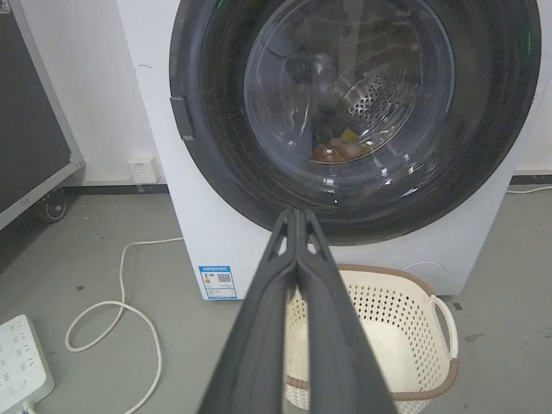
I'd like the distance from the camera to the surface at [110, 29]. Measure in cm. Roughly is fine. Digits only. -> 88
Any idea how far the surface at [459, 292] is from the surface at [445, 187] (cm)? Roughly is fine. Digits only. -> 34
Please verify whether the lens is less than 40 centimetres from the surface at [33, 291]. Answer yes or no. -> No
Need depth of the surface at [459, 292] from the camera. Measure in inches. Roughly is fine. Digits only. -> 25
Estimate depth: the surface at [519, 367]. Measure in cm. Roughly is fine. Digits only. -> 51
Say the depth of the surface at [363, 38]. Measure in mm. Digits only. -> 382
